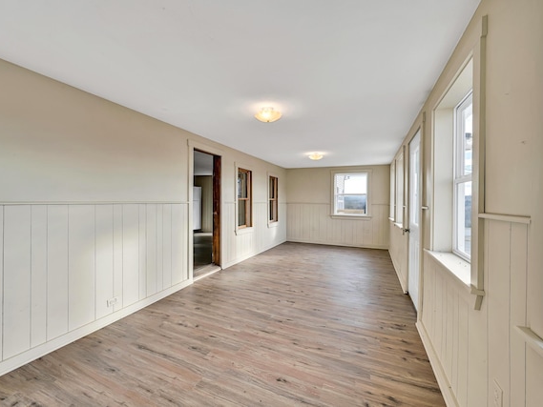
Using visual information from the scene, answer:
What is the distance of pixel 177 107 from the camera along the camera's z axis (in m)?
2.68

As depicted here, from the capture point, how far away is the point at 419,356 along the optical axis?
2.09 m

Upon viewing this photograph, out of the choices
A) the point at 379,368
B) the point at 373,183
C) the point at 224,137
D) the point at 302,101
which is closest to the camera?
the point at 379,368

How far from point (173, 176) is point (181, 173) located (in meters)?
0.17

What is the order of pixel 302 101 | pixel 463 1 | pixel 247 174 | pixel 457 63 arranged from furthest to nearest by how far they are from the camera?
pixel 247 174, pixel 302 101, pixel 457 63, pixel 463 1

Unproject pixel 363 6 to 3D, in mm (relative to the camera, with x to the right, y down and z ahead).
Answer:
(481, -1043, 1299)

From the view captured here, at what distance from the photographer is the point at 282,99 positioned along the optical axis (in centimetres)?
246

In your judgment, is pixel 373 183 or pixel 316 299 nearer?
pixel 316 299

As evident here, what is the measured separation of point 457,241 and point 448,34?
147 cm

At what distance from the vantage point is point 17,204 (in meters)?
1.84

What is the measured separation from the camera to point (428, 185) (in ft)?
7.27

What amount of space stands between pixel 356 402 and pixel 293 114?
271 cm

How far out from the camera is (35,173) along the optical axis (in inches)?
76.7

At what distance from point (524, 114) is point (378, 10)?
35.7 inches

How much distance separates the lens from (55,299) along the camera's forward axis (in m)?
2.05

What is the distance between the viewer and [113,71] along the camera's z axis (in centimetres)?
193

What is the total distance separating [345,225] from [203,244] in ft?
13.7

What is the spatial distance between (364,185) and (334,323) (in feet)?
16.9

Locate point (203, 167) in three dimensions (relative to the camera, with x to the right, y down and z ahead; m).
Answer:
(-2.09, -1.11, 7.38)

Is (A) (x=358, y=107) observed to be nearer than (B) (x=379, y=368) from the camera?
No

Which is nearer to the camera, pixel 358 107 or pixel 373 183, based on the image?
pixel 358 107

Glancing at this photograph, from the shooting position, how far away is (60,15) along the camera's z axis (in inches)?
53.0

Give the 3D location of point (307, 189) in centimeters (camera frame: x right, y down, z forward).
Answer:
(111, -44, 757)
